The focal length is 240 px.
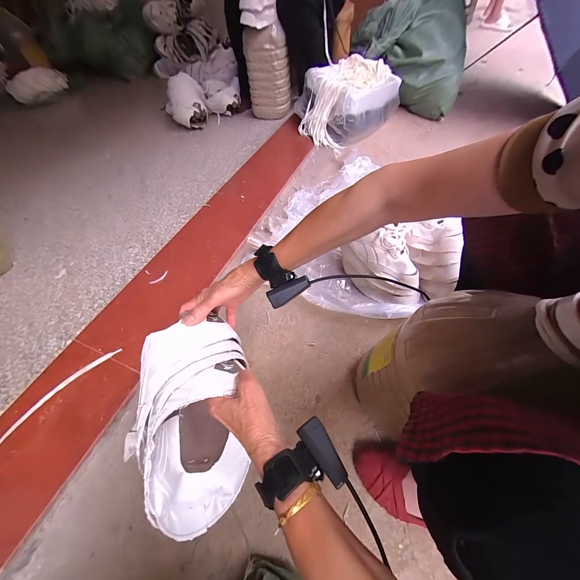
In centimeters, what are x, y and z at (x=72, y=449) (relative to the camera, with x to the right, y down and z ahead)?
(-39.3, 28.8, 44.0)

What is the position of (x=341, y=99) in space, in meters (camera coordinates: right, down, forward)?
(0.188, -0.700, 0.896)

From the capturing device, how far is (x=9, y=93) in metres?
1.38

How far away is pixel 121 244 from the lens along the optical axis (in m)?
0.73

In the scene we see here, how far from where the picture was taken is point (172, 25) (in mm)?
1359

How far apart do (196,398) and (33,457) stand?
400 mm

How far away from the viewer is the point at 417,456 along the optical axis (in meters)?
0.18

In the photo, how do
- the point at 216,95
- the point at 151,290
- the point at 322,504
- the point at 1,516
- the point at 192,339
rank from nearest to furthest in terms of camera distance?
1. the point at 322,504
2. the point at 192,339
3. the point at 1,516
4. the point at 151,290
5. the point at 216,95

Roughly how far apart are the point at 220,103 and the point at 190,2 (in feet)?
2.56

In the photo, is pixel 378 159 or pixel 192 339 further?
pixel 378 159

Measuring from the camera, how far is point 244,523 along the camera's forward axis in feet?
1.35

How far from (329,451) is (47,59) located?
8.409 ft

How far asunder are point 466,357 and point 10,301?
3.230ft

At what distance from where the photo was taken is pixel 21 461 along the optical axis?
431 mm

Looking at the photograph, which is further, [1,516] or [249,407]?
[1,516]

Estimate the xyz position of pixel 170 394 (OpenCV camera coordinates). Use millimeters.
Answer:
(-150, 132, 306)

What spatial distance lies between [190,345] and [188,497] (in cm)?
23.0

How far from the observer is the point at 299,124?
1.02 metres

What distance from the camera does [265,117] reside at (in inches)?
44.03

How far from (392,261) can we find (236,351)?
42.9cm

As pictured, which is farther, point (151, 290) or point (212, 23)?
point (212, 23)

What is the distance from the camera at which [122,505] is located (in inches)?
16.34

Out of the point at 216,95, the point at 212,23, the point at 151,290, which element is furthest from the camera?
the point at 212,23
